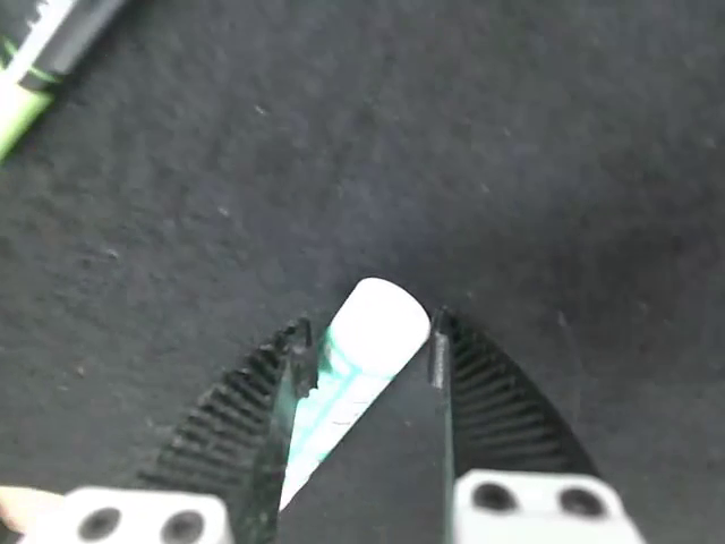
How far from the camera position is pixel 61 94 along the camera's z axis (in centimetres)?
10.8

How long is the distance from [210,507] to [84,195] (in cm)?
8.0

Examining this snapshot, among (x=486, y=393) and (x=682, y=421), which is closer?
(x=486, y=393)

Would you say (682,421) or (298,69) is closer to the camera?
(298,69)

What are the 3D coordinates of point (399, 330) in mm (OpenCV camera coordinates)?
(10, 16, 123)

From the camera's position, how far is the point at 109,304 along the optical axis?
13.6 cm

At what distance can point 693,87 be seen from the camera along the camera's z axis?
97 millimetres

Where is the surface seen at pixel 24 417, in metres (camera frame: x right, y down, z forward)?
(-0.104, 0.048, 0.162)

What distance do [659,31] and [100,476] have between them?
0.651ft

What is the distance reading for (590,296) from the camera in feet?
0.40

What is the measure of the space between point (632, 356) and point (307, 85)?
4.03 inches

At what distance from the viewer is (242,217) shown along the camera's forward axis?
0.12 metres

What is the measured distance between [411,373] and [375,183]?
5.6cm

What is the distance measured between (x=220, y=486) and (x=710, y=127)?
11.3 cm

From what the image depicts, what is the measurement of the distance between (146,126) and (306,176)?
0.04 metres

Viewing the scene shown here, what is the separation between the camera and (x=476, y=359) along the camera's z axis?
111mm

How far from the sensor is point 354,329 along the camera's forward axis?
0.12m

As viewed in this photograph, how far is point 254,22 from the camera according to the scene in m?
0.10

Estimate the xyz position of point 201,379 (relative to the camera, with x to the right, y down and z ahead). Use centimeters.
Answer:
(-4.4, 3.2, 14.7)

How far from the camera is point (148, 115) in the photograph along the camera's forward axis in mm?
110

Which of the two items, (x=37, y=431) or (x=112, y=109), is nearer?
(x=112, y=109)
